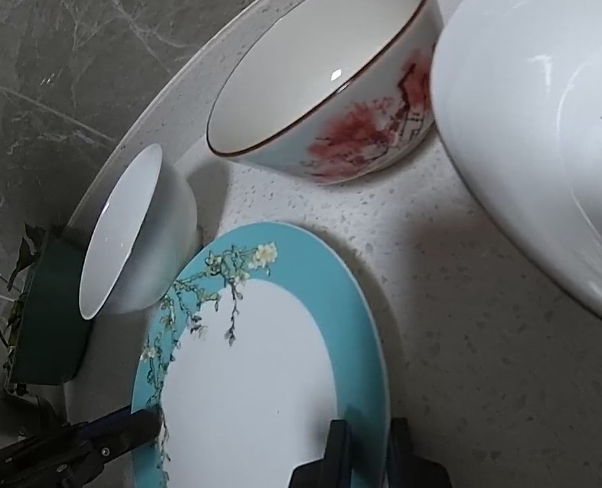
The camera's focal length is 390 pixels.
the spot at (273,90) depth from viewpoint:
7.5 inches.
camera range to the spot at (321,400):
5.2 inches.
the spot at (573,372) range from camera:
3.3 inches.
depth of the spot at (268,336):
6.5 inches.
